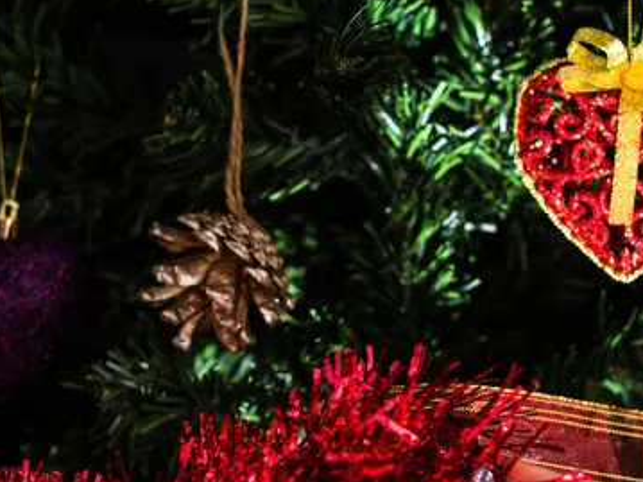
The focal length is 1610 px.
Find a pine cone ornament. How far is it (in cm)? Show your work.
Location: (219, 278)
Edge pixels: (151, 233), (287, 312)
Span in pixels = √((287 − 151)² + (312 − 233)²) = 157 px
Real span ≈ 6.0 cm
Distance from the camera = focal length × real span ÷ span in pixels = 1610 × 6.0 ÷ 157 = 61.5 cm
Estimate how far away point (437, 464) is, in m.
0.503
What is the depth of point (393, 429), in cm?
49.8
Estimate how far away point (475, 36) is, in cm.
64.7
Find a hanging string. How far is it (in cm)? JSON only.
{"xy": [235, 106], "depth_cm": 59.9}
